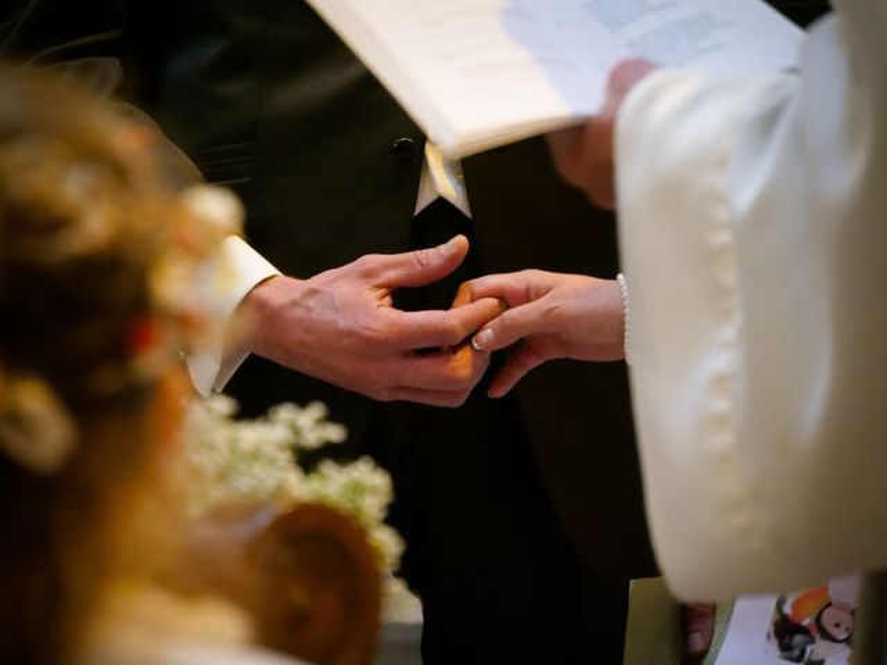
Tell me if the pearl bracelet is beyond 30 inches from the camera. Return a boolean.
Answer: True
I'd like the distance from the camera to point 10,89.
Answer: Roughly 28.5 inches.
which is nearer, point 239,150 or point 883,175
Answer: That would be point 883,175.
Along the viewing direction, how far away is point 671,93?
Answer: I'd estimate 33.4 inches.
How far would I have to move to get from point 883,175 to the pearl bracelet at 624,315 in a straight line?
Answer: I get 12.2 inches.
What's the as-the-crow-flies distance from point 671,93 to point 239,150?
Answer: 17.4 inches or so.
